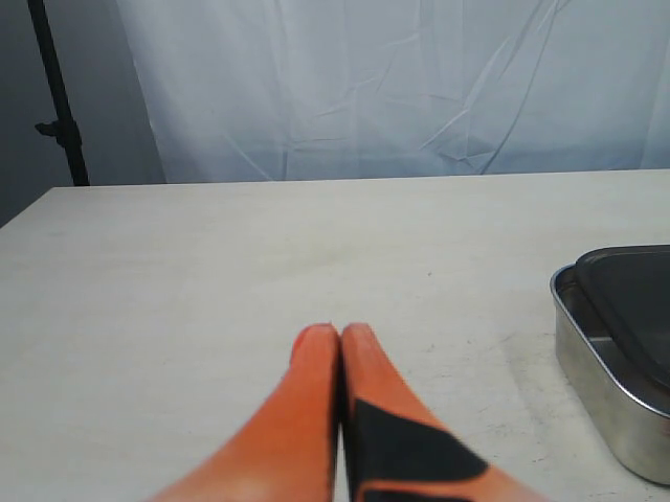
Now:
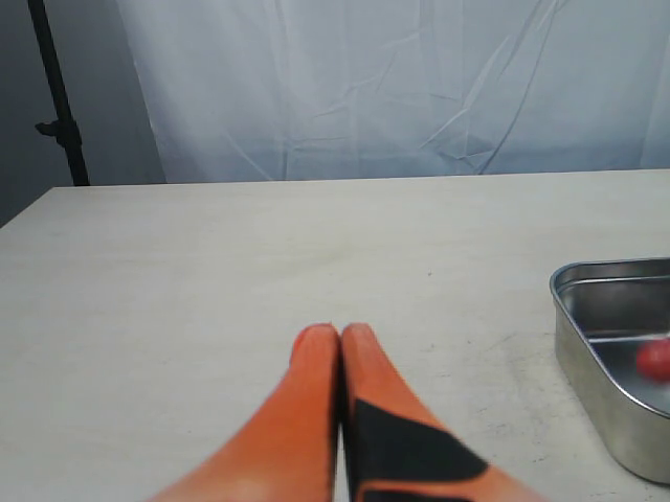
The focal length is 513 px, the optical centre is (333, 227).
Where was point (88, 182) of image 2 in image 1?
[88, 182]
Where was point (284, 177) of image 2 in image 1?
[284, 177]
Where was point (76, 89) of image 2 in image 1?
[77, 89]
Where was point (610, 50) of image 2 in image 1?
[611, 51]
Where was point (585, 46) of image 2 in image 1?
[586, 47]
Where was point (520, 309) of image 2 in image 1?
[521, 309]
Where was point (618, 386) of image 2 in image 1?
[619, 386]
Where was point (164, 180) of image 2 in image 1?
[164, 180]
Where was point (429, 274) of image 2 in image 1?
[429, 274]
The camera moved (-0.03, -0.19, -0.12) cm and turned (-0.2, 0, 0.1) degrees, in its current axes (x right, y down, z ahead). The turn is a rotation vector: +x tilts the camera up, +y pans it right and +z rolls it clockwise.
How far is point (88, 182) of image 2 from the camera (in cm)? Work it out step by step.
In image 1: (88, 182)
Lens distortion: small
Without the rotation = (88, 182) rotated by (0.2, 0, -0.1) degrees = (88, 181)
Disparity in y = 181 − 182 = -1 px, too small to triangulate
Depth by eye ≈ 78.7 cm
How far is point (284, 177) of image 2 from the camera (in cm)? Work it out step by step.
In image 1: (284, 177)
Lens distortion: small
Without the rotation = (284, 177) rotated by (0.2, 0, -0.1) degrees = (284, 175)
Disparity in y = 175 − 177 = -2 px, too small to triangulate
Depth by eye ≈ 78.7 cm
